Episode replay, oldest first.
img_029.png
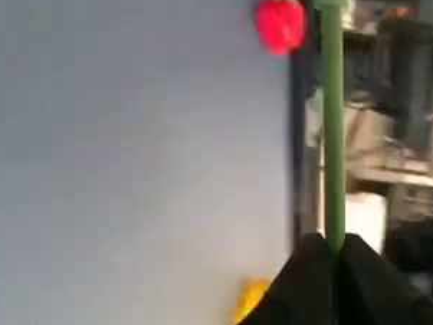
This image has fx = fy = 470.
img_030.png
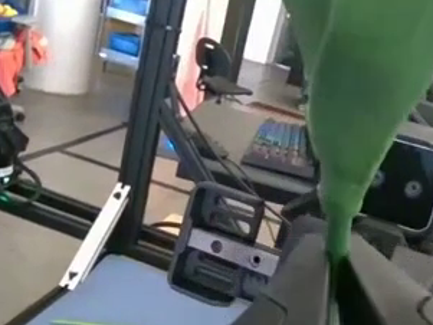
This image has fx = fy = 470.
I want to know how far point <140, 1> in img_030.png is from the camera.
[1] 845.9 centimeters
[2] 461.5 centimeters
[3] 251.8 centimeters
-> [2]
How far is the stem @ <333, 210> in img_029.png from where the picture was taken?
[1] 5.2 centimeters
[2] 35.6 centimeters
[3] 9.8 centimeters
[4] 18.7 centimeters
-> [3]
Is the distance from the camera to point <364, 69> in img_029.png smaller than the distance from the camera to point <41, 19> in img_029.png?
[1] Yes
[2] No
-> [2]
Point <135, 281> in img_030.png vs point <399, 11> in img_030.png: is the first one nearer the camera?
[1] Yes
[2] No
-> [2]
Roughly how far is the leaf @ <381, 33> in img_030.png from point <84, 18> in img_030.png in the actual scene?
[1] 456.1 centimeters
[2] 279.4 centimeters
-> [1]
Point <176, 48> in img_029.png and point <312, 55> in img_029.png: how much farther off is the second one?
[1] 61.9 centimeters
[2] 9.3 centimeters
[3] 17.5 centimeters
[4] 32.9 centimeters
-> [3]
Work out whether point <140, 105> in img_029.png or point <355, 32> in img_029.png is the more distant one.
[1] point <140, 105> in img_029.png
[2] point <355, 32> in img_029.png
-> [2]
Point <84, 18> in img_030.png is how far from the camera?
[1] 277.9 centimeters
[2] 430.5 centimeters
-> [2]
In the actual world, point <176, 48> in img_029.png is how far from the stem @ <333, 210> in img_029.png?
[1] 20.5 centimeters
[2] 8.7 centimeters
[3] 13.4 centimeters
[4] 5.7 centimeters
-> [1]
